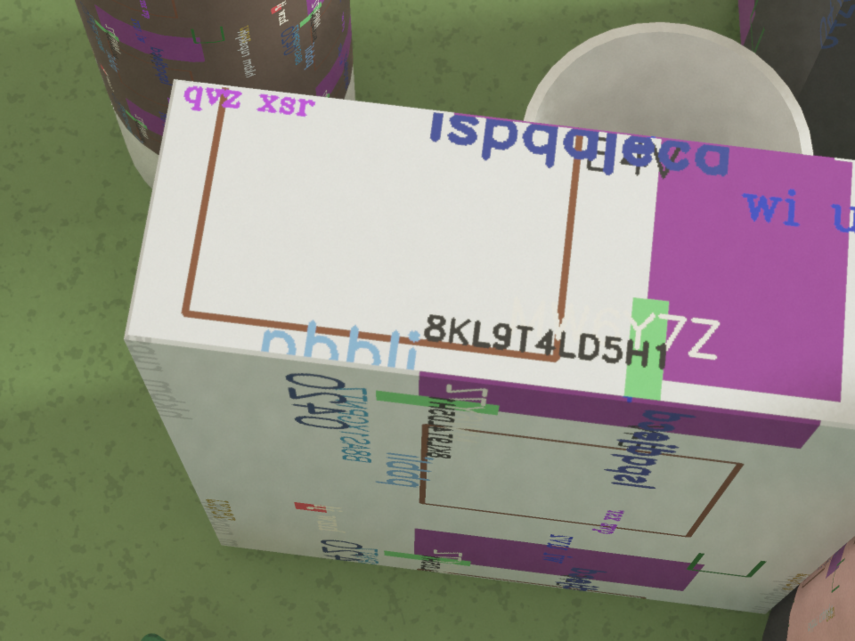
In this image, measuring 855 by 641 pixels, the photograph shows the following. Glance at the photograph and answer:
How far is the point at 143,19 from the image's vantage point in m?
0.440

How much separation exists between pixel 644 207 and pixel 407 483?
10.7cm

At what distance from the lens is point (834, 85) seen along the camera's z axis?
0.493 m

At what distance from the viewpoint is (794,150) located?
1.603 ft

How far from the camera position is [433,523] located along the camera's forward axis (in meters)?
0.463

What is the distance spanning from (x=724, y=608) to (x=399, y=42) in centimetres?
21.2

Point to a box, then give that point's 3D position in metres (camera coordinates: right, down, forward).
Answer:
(502, 344), at (0.015, 0.005, 0.344)

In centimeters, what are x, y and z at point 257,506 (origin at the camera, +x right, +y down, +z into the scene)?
(-4.5, 5.0, 47.1)

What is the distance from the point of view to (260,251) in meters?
0.349

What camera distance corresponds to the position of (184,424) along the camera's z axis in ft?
1.310

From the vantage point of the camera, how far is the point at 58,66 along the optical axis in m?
0.580

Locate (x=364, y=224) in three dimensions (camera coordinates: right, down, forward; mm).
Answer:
(-13, -19, 352)

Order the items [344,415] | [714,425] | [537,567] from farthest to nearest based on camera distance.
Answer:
[537,567], [344,415], [714,425]

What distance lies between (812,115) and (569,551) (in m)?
0.147

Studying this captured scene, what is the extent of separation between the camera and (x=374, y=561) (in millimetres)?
522

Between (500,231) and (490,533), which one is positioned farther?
(490,533)

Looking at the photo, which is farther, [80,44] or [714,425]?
[80,44]

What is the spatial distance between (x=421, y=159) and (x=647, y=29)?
160mm
